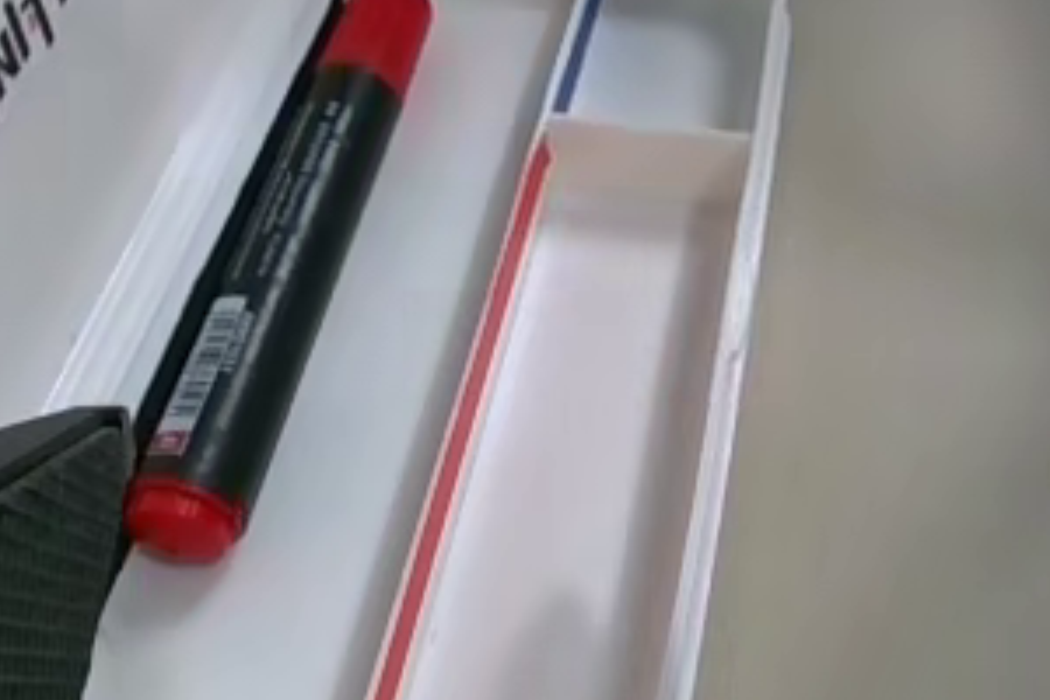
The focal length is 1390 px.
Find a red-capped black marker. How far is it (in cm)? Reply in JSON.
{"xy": [208, 453], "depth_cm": 19.3}
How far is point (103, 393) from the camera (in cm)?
19.8
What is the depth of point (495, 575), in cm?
19.1
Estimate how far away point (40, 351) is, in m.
0.195
